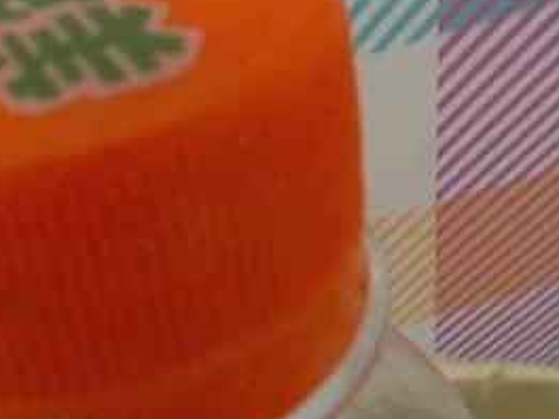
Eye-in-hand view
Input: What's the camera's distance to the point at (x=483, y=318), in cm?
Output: Its depth is about 42.9 cm.
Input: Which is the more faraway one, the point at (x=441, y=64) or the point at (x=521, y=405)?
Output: the point at (x=441, y=64)
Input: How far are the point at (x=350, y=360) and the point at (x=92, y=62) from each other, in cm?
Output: About 2.9 cm apart.
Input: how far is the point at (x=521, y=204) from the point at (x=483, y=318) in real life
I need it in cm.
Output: roughly 8.5 cm
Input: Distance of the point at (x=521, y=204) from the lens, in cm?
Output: That's 36.6 cm.
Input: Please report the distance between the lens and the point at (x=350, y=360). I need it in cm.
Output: Roughly 6.3 cm.
